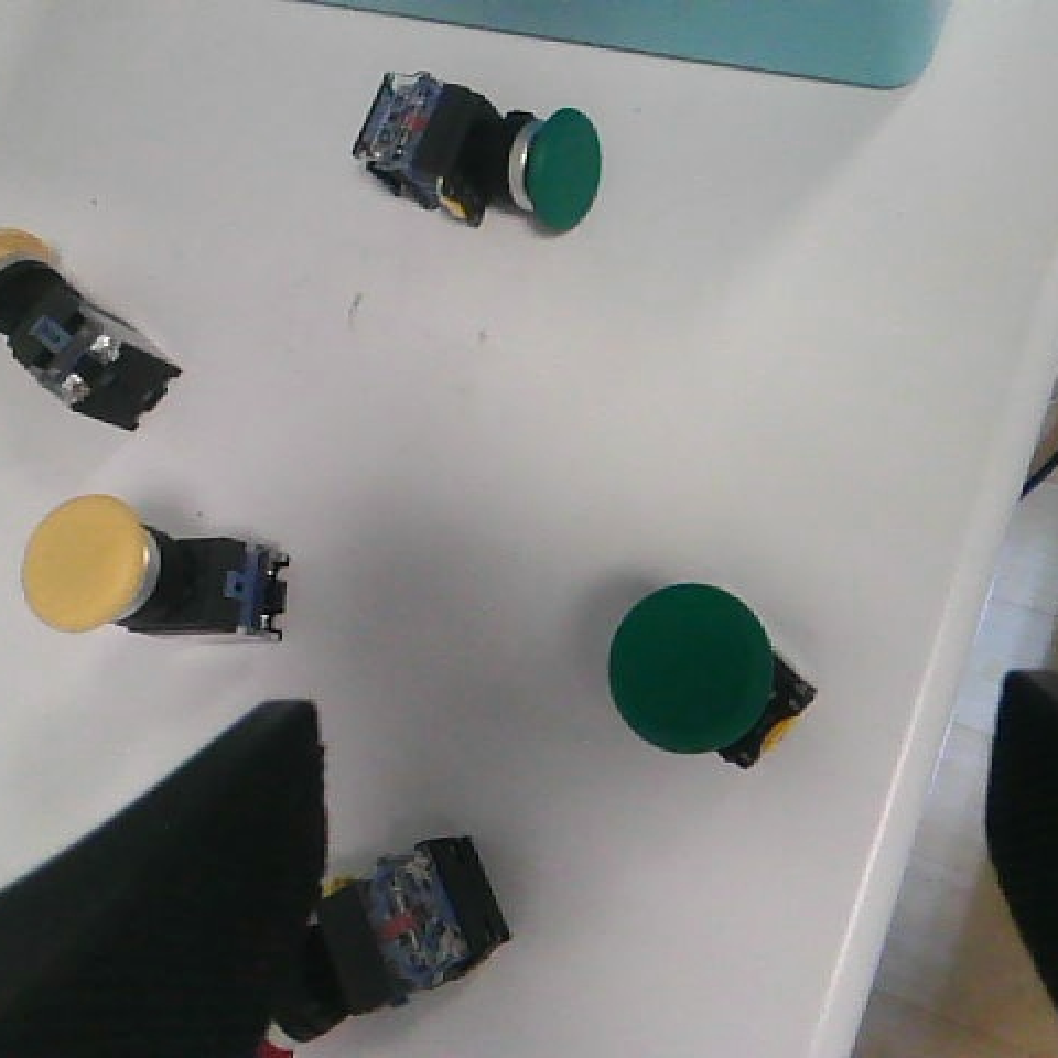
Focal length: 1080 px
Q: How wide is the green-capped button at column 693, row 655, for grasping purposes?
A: 0.037 m.
